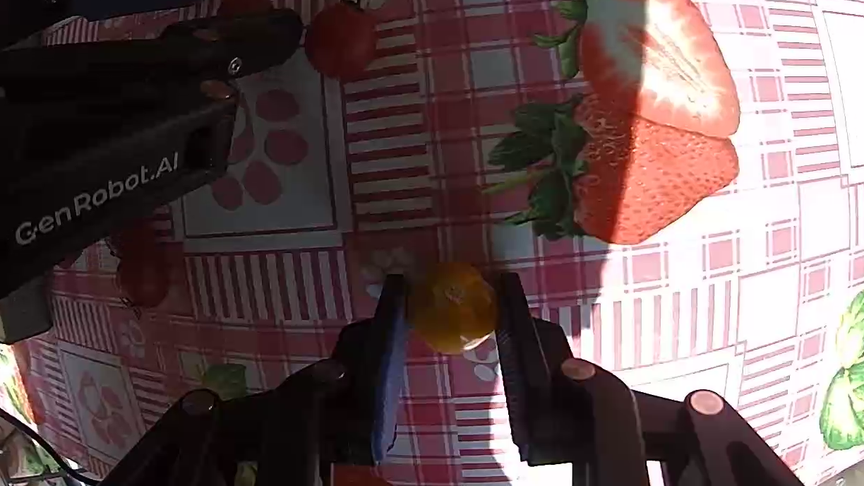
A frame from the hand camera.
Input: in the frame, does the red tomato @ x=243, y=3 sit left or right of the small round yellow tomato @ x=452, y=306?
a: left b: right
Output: a
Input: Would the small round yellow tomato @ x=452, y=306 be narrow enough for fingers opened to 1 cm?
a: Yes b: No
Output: b
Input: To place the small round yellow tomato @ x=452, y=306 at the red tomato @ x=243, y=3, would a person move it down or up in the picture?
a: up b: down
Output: a
